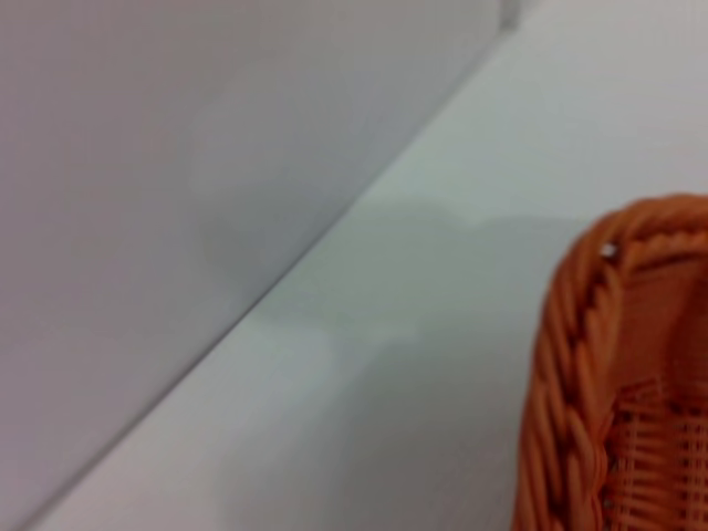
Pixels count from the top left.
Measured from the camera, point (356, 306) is 34.3 centimetres away.
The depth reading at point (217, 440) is 33.3 centimetres.
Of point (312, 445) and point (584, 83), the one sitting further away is point (584, 83).
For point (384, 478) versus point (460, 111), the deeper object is point (460, 111).
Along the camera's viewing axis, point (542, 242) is 33.9 centimetres out.
